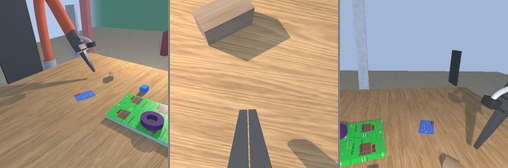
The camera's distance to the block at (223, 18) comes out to fifteen centimetres.
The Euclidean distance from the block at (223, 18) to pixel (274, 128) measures ten centimetres.
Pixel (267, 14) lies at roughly eighteen centimetres from the camera.
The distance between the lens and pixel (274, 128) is fifteen centimetres.
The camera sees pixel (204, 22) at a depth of fifteen centimetres.
